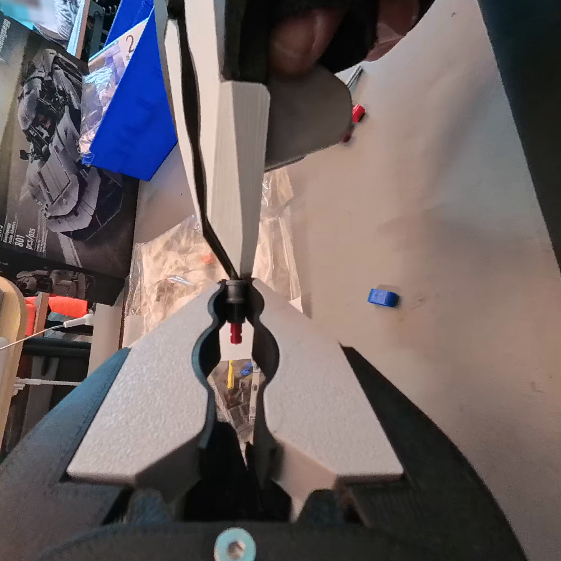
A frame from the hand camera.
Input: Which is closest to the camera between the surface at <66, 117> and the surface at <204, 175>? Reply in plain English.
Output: I'd say the surface at <204, 175>.
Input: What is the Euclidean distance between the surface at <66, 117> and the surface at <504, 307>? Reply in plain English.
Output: Just about 648 millimetres.
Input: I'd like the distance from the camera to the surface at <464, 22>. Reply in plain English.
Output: Its depth is about 221 millimetres.
